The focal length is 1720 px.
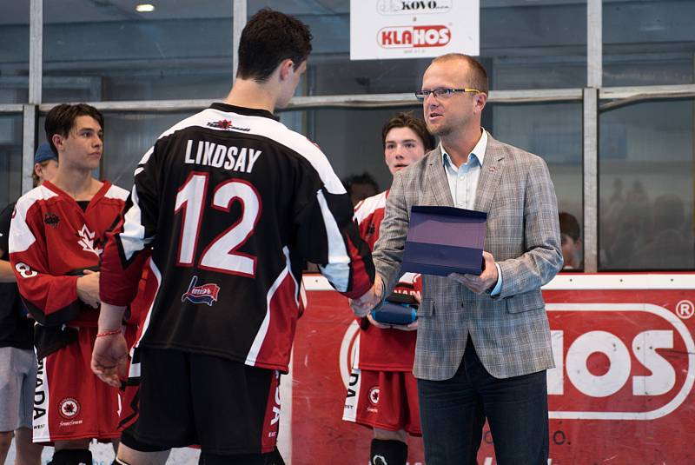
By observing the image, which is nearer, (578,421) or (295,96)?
(578,421)

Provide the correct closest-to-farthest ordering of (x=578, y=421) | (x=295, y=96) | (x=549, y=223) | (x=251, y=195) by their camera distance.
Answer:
(x=251, y=195)
(x=549, y=223)
(x=578, y=421)
(x=295, y=96)

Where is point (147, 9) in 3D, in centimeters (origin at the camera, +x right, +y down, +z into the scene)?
(-128, -143, 1103)

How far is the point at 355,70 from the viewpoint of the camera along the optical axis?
10.5 meters

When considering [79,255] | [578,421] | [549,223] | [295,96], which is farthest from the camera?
[295,96]

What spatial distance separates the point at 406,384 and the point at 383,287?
2157 mm

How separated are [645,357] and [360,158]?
2360mm

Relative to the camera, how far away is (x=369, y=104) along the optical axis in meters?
10.5

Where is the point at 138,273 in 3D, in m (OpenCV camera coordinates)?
(-0.59, 0.12, 4.86)

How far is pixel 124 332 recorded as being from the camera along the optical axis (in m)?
7.31

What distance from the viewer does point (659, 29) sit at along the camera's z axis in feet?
32.3

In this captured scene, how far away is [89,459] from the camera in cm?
749

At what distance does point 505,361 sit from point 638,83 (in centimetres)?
500

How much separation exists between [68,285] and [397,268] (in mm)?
1917

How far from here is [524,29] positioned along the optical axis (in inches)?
399

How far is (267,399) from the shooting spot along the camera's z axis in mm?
4566

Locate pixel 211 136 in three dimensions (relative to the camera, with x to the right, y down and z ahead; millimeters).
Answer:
(-363, -258, 4605)

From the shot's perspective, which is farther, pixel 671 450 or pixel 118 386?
pixel 671 450

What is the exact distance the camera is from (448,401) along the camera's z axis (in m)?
5.43

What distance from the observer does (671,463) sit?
8.82 m

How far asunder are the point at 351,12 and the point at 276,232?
609 cm

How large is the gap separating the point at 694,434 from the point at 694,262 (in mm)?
1192

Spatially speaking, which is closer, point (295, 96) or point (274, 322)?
point (274, 322)
